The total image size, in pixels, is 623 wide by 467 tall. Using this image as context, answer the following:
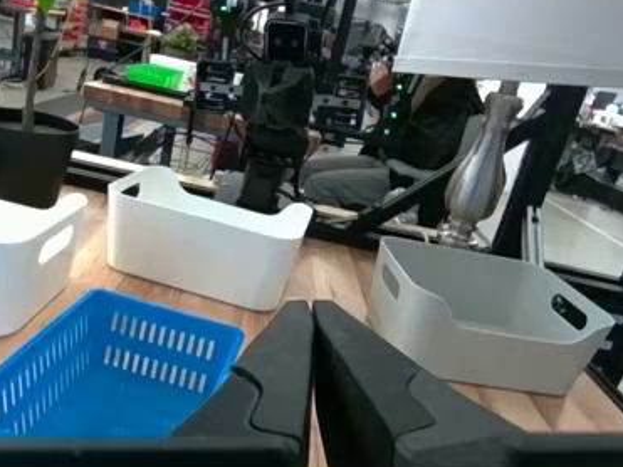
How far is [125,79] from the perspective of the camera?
1.950 m

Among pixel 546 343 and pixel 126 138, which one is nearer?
pixel 546 343

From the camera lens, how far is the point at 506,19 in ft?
1.604

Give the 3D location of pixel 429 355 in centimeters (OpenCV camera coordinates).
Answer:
(10.2, 10.7, 48.9)

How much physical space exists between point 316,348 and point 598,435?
0.052 meters

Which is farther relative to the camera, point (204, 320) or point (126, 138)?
point (126, 138)

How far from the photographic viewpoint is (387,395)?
2.65 inches

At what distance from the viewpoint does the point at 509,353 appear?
0.499 meters

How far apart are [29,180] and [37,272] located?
0.743 ft

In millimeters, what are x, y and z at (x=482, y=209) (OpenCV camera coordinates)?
(193, -28, 636)

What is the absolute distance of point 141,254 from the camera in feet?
1.722

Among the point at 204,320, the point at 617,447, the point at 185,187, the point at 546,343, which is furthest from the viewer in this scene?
the point at 185,187

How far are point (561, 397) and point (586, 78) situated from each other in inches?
11.56

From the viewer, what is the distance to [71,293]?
479 mm

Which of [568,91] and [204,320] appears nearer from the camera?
[204,320]

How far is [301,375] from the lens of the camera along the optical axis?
72mm

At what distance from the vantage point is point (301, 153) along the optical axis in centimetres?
74.4

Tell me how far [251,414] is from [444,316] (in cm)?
43.0

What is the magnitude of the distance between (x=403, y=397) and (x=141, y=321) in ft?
1.126

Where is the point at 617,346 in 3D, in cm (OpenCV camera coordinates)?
(45.7, 17.0, 85.2)

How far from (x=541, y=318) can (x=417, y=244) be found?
155 mm

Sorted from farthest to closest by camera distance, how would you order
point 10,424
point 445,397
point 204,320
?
point 204,320
point 10,424
point 445,397

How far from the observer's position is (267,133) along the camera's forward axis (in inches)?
28.72
